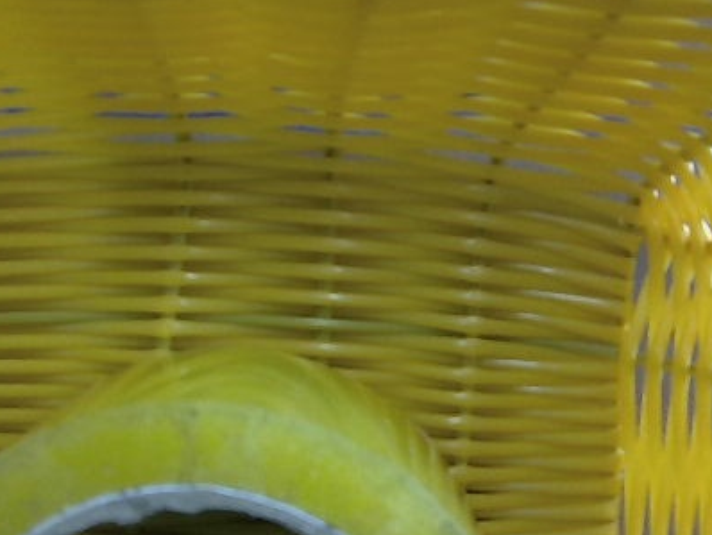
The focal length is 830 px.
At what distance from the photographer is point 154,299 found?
0.168 metres

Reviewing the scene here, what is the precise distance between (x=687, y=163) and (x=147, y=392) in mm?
107

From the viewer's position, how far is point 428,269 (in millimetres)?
170

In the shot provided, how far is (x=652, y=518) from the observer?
169 millimetres

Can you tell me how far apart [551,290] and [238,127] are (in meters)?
0.072

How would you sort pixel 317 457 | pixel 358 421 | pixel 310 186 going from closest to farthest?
1. pixel 317 457
2. pixel 358 421
3. pixel 310 186

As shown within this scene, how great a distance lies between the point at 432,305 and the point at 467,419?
0.024 m

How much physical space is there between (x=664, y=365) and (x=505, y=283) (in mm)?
34

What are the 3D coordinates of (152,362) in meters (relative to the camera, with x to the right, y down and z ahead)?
(-0.041, 0.019, 0.165)

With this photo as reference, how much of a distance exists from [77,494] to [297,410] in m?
0.035

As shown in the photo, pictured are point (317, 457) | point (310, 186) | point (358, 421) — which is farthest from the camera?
point (310, 186)

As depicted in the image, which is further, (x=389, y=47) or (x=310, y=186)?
(x=310, y=186)

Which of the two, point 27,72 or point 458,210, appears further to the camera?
point 458,210

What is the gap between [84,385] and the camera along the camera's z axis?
6.69 inches

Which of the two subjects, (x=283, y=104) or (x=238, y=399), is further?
(x=283, y=104)

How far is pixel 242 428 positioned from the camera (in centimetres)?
12.2

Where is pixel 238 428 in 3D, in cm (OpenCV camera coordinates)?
(-1.7, 2.4, 12.2)

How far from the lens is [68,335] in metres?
0.170

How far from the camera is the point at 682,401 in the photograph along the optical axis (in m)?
0.162

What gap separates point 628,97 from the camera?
148 millimetres

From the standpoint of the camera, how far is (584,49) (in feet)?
0.450

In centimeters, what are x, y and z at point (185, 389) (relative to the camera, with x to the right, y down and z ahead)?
(-2.8, 2.0, 13.3)
